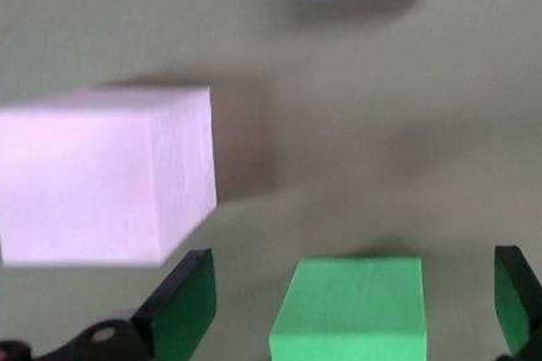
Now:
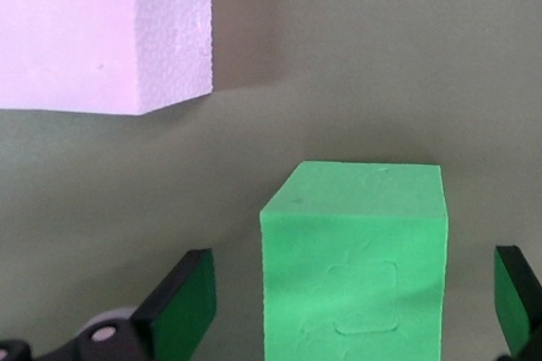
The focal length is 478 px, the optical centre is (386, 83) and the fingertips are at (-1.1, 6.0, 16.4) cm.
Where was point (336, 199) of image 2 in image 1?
[331, 314]
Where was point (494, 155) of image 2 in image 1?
[468, 246]
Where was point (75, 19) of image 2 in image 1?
[101, 187]
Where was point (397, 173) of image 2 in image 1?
[383, 273]
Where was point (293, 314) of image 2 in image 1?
out of view
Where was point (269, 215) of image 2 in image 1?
[277, 339]
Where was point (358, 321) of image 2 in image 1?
out of view
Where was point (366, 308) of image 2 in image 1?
out of view
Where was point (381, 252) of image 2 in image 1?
out of view
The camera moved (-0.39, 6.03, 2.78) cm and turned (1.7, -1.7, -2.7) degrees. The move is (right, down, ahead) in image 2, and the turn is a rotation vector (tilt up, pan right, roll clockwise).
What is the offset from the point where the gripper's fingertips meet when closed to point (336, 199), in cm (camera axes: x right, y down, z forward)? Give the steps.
Same point in image 1: (331, 314)
Lens distortion: small
Without the rotation = (331, 314) rotated by (-1.7, 1.7, 2.7) degrees = (333, 328)
Disparity in y = 328 - 199 = 129 px
Pixels from centre = 328 - 83 = 245 px
Depth = (focal length * move down - pixels from centre * move ahead) / disparity = (478 * 6.03 - 245 * 2.78) / 129 = (2882.34 - 681.1) / 129 = 2201.24 / 129 = 17.1 cm
Right of the camera = (x - centre x) * depth / focal length = (336 - 386) * 17.1 / 478 = -1.8 cm
Down from the camera = (y - centre y) * depth / focal length = (199 - 83) * 17.1 / 478 = 4.1 cm
Offset = (right, down, depth) - fingertips = (-1.8, 4.1, 17.1) - (-1.1, 6.0, 16.4) = (-0.7, -1.9, 0.7) cm
Would the fingertips close on that exact spot? maybe
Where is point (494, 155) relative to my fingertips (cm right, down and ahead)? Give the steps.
Same point in image 1: (468, 246)
Lens distortion: small
Without the rotation = (468, 246) rotated by (-1.7, 1.7, 2.7) degrees = (475, 267)
Disparity in y = 267 - 155 = 112 px
Pixels from centre = 267 - 83 = 184 px
Depth = (focal length * move down - pixels from centre * move ahead) / disparity = (478 * 6.03 - 184 * 2.78) / 112 = (2882.34 - 511.52) / 112 = 2370.82 / 112 = 21.2 cm
Right of the camera = (x - centre x) * depth / focal length = (494 - 386) * 21.2 / 478 = 4.8 cm
Down from the camera = (y - centre y) * depth / focal length = (155 - 83) * 21.2 / 478 = 3.2 cm
Offset = (right, down, depth) - fingertips = (4.8, 3.2, 21.2) - (-1.1, 6.0, 16.4) = (5.9, -2.8, 4.8) cm
Would the fingertips close on that exact spot? no
